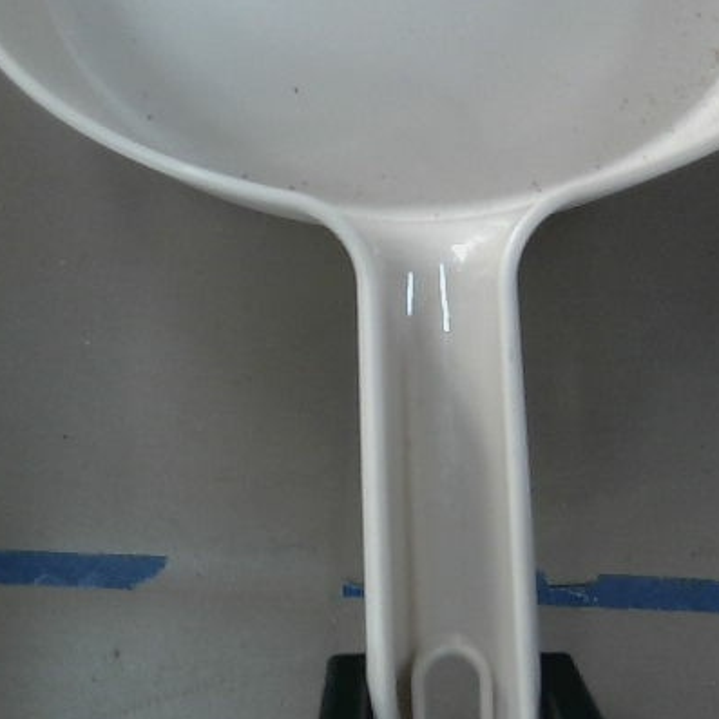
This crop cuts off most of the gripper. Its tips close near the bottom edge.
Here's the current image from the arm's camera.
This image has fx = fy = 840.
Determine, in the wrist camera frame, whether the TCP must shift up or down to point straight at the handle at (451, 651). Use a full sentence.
Judging by the wrist camera, the tool tip reaches alignment with the handle by moving up.

